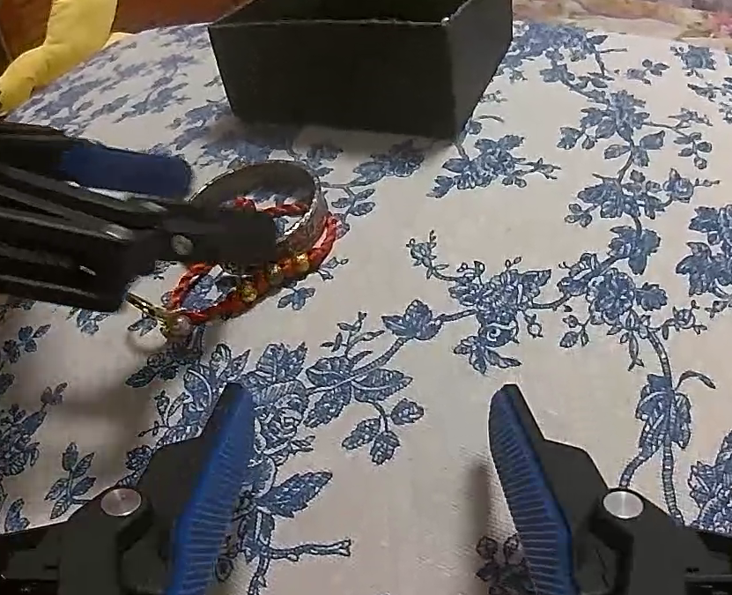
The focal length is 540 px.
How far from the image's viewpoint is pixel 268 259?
0.599ft

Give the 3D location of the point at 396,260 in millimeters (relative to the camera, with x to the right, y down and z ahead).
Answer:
(11, -13, 191)

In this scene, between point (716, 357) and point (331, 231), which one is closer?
point (716, 357)

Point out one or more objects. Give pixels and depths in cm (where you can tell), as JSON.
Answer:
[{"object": "bangle", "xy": [277, 197]}, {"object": "yellow plush toy", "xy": [71, 28], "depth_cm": 60.2}]

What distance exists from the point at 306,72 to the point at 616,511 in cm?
22.8

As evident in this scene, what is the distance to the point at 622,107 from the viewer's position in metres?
0.239

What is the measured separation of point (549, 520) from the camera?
79mm

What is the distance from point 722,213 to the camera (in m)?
0.180

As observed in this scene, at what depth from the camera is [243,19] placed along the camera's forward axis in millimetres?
263

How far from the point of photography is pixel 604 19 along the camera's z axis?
3.402 ft

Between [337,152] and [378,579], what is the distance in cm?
18.5

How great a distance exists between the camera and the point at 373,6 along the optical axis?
31.9 cm

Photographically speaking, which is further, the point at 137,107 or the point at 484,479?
the point at 137,107

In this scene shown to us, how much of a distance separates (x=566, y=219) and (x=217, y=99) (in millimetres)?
223

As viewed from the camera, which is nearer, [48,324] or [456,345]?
[456,345]

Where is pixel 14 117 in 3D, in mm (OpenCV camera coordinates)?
(-300, -147, 373)

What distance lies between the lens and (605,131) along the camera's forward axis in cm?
22.7

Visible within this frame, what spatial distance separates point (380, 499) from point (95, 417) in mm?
99
